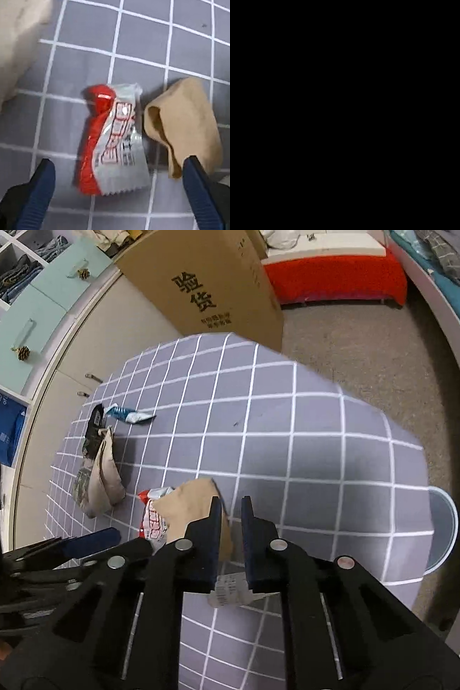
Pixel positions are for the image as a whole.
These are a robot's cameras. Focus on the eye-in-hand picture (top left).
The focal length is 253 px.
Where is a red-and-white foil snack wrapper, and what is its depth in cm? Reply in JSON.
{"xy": [111, 140], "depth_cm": 14.3}
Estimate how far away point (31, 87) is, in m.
0.144
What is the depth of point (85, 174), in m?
0.135
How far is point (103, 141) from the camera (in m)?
0.141
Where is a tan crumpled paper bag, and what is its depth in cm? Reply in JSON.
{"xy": [181, 123], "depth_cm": 14.4}
